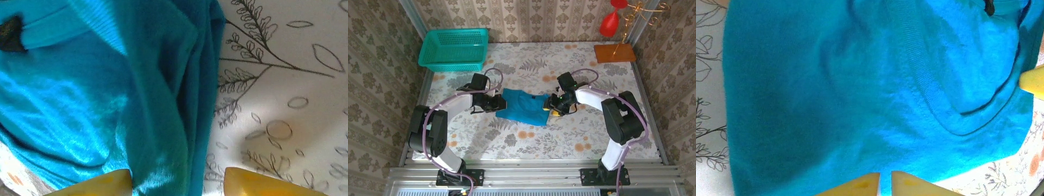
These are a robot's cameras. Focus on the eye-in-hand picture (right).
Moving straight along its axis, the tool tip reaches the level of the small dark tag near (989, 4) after 11.2 centimeters.
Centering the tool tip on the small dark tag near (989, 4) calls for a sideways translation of 7.7 centimeters right.
